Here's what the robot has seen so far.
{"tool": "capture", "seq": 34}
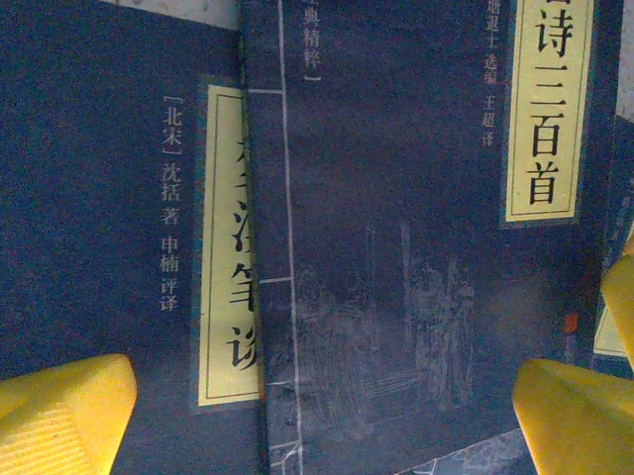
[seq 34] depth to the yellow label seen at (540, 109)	0.128 m.
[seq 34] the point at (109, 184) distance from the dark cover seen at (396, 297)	0.086 m.
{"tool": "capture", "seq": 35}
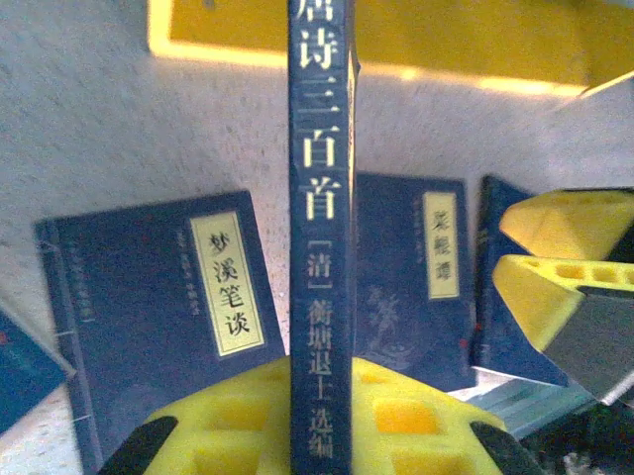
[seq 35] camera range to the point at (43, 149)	0.233 m.
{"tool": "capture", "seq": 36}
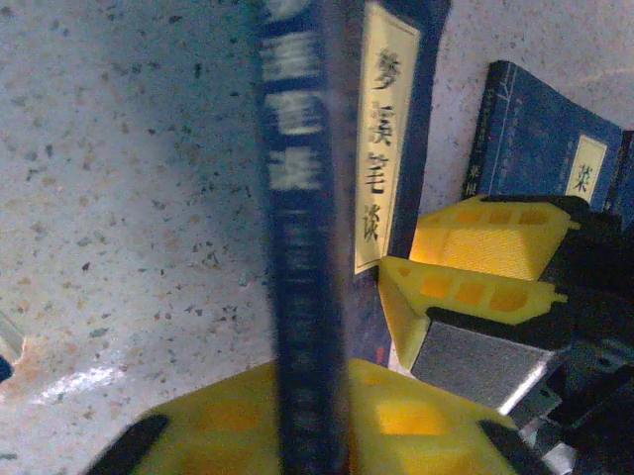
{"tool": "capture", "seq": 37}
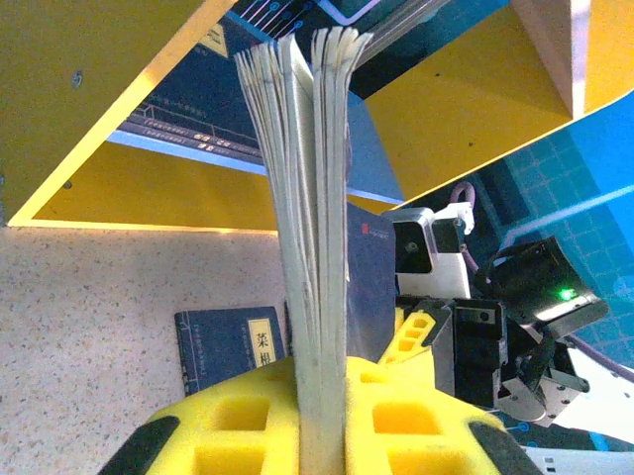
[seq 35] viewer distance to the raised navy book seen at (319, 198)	0.048 m.
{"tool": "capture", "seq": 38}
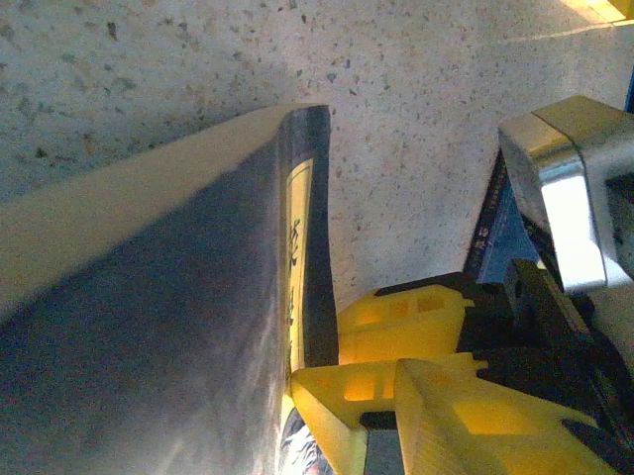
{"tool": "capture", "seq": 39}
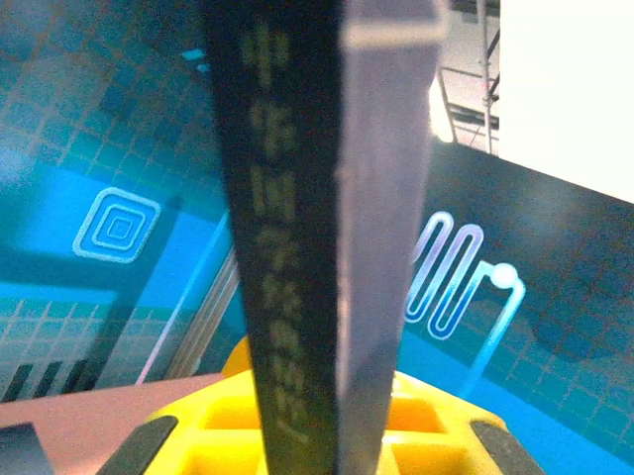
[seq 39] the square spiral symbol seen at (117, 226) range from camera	0.590 m.
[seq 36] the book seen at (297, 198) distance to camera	0.053 m.
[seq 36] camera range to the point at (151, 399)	0.123 m.
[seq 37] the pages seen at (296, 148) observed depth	0.069 m.
